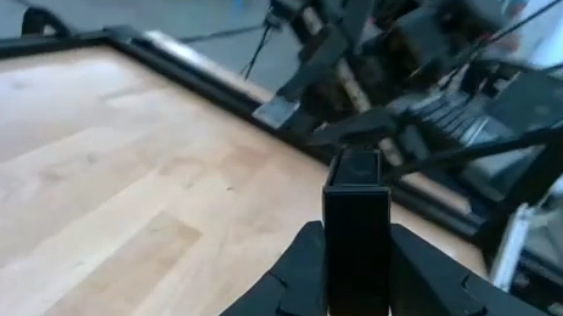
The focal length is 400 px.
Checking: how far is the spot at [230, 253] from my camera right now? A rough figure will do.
about 40 centimeters
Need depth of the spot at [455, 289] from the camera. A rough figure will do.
about 6 centimeters
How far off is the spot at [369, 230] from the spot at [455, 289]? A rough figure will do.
about 3 centimeters
